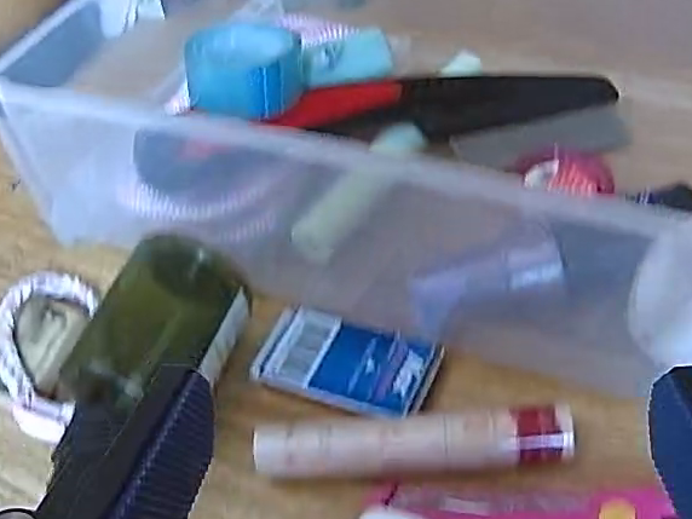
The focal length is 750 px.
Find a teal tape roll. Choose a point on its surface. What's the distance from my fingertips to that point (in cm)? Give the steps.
Where the fingertips would meet: at (433, 399), depth ≈ 12.9 cm
Teal tape roll: at (243, 69), depth ≈ 22.4 cm
Forward = object depth − fingertip depth = 22.4 − 12.9 = 9.5 cm
Right of the fingertips ≈ -5.8 cm
Down from the fingertips ≈ -7.5 cm
Straight-line distance = √(forward² + right² + down²) = √(9.5² + (-5.8)² + (-7.5)²) = 13.4 cm
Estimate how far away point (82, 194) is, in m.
0.24
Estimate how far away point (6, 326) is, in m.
0.22
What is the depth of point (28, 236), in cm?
27.5
